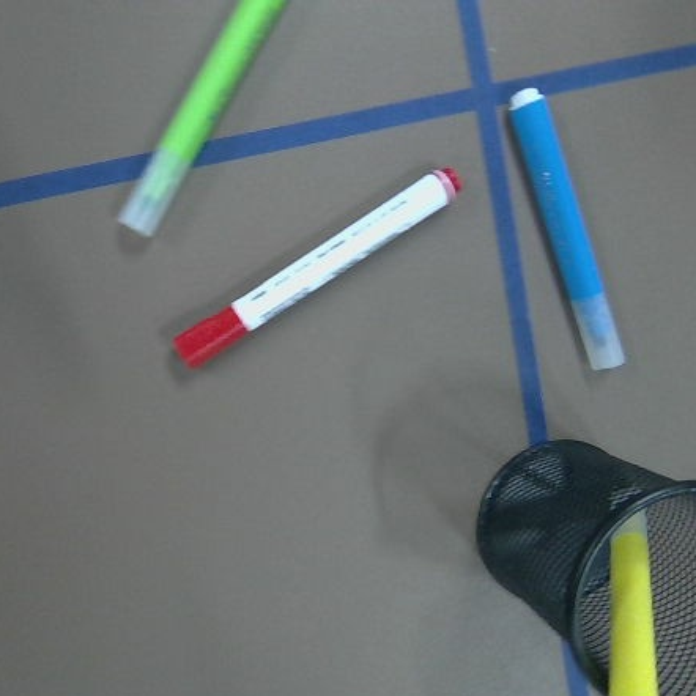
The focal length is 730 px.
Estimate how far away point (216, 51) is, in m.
0.31
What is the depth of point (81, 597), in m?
0.33
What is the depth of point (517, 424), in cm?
35.2
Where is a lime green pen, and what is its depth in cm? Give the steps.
Location: (251, 38)
Opposite edges: (183, 100), (216, 119)
Span in the image = √((216 − 183)² + (119 − 100)²) = 38 px
True span ≈ 1.6 cm
Depth = focal length × true span / span in the image = 730 × 1.6 / 38 = 30.7 cm
